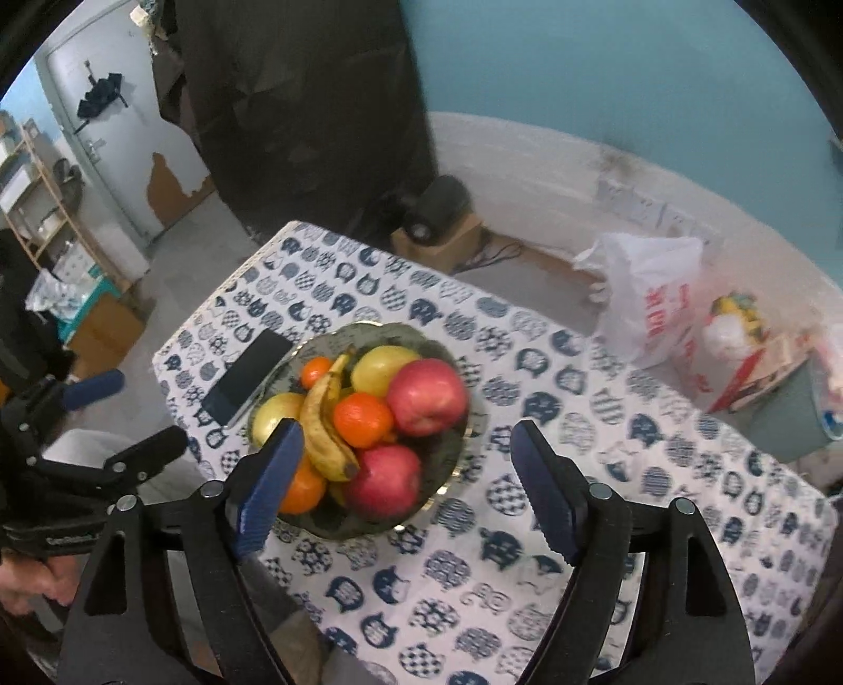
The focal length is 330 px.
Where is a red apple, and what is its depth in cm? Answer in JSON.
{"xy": [425, 395], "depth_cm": 26.4}
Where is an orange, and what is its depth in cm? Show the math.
Pixel: (361, 417)
Endpoints: (339, 434), (386, 404)
Span in the image = sqrt((386 - 339)^2 + (434 - 404)^2) = 56 px
Physical span: about 4.5 cm
Depth = focal length * physical span / span in the image = 330 * 4.5 / 56 = 26.5 cm
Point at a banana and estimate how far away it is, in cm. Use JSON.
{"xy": [332, 457], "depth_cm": 23.3}
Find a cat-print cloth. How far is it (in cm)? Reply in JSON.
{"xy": [454, 598], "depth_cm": 21.6}
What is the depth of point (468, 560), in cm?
23.4
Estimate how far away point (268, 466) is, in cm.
8.6
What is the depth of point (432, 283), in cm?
42.1
